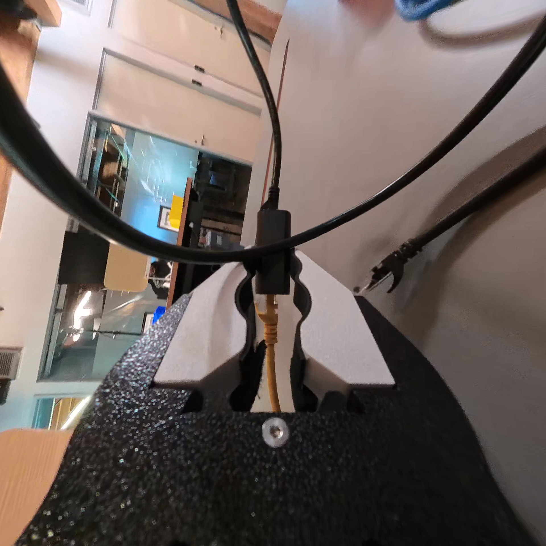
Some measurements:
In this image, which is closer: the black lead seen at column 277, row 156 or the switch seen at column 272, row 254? the switch
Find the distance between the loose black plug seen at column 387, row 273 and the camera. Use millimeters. 124 mm
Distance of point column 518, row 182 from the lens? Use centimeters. 8.6 cm
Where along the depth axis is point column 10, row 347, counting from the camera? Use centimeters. 292.3 cm
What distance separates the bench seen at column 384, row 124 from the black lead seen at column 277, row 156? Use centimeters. 8.3 cm
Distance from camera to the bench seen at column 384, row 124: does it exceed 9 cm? yes
